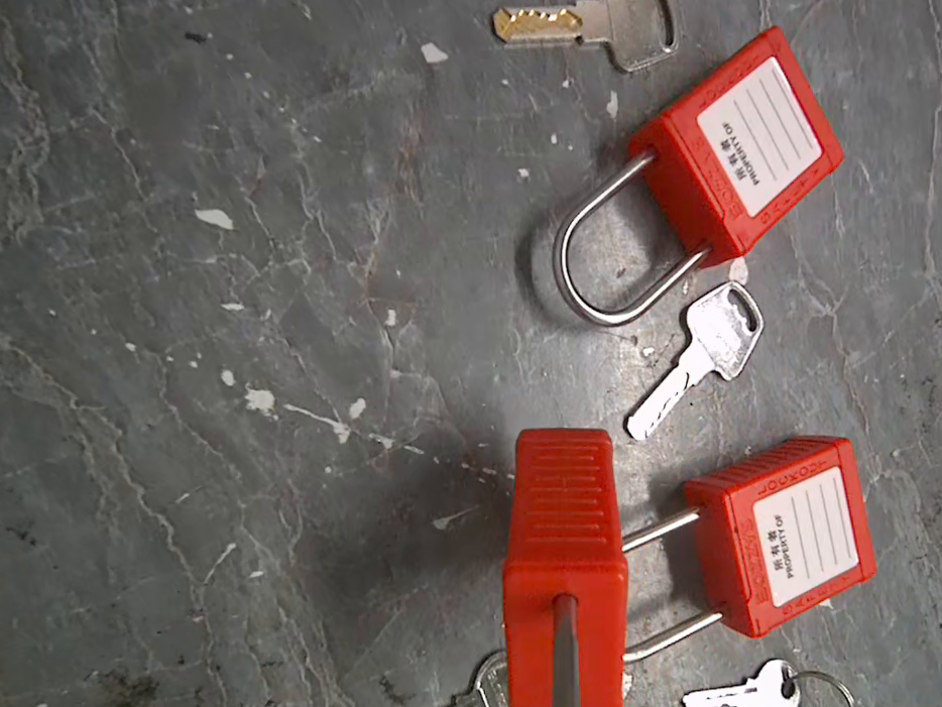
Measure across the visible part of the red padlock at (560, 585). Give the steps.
Actual span ≈ 2.0 cm
Edges: (502, 585), (627, 585)
Apparent span = 627 - 502 = 125 px
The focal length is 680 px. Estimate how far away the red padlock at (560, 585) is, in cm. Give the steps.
Distance = focal length * actual span / apparent span = 680 * 2.0 / 125 = 10.9 cm
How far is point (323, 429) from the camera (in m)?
0.15
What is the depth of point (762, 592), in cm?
17.5
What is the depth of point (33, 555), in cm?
13.3
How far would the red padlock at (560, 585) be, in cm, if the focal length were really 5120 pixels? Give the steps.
Distance = focal length * actual span / apparent span = 5120 * 2.0 / 125 = 81.9 cm
